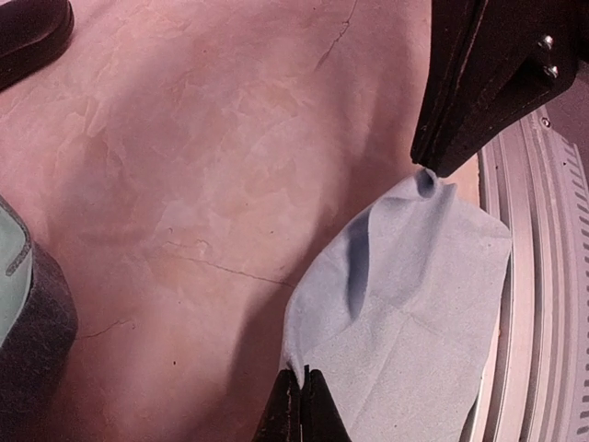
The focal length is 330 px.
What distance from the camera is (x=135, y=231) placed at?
123 mm

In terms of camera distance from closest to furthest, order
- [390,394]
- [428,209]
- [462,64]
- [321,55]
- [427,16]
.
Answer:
[462,64]
[390,394]
[428,209]
[321,55]
[427,16]

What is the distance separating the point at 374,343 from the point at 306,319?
0.107 ft

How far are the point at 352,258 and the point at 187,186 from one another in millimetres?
75

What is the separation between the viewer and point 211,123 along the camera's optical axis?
0.483 ft

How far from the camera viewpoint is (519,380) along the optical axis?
0.13 metres

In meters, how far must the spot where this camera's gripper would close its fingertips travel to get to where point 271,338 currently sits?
0.03

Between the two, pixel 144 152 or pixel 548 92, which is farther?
pixel 144 152

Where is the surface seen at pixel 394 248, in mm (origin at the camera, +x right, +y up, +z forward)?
(43, -11, 137)

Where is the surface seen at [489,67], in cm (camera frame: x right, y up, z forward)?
(5.8, 4.6, 7.8)

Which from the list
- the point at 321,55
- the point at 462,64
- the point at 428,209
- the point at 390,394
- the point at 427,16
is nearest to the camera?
the point at 462,64

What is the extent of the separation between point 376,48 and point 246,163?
5.10 inches

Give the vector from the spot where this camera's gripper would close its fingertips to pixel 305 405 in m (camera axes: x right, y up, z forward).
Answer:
(0.001, 0.002, -0.018)

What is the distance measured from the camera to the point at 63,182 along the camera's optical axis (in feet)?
0.40

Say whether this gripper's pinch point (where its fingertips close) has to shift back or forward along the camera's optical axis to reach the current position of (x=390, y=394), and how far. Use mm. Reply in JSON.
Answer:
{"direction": "forward", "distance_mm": 23}

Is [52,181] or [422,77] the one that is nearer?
[52,181]

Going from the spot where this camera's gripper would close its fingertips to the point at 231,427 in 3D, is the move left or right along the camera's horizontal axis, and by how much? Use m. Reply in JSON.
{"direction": "left", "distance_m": 0.025}

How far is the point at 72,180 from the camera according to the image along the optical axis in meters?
0.12

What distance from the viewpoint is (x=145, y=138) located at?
0.454ft

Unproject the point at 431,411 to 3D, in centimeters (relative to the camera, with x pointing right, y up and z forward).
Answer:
(6.0, -8.3, 11.8)

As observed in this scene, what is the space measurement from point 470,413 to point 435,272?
0.240ft

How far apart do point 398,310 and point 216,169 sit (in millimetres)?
99

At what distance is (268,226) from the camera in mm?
135

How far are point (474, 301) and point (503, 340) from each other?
0.03 metres

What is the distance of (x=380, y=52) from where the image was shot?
0.634 ft

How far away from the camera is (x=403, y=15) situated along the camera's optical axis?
222 mm

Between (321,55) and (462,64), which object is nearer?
(462,64)
